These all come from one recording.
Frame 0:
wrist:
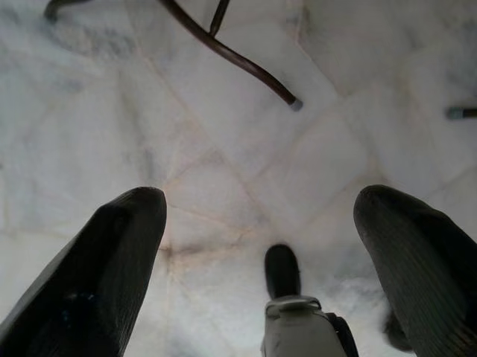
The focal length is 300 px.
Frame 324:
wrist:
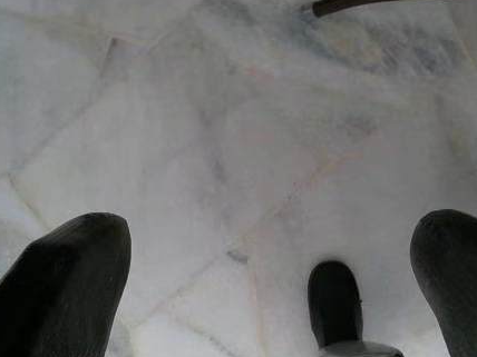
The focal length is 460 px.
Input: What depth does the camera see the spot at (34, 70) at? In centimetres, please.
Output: 72.6 cm
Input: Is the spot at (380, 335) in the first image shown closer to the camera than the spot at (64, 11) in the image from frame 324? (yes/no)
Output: Yes
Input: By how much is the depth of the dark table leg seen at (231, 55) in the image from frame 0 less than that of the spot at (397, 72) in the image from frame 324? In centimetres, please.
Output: 9.5 cm
